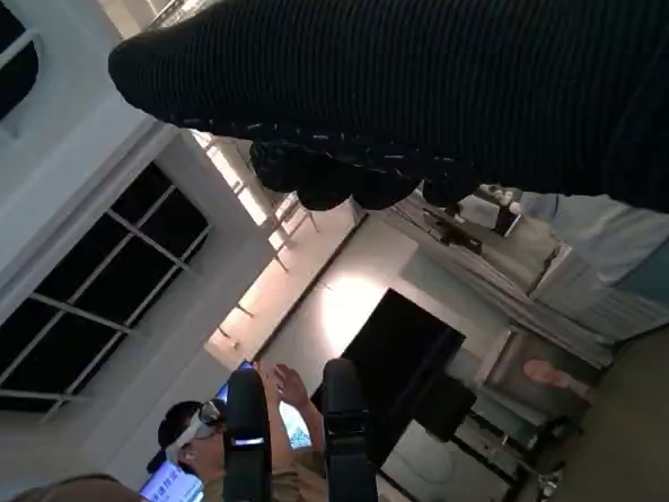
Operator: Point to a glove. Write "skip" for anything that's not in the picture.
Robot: (416,84)
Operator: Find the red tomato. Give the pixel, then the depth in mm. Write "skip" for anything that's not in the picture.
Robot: skip
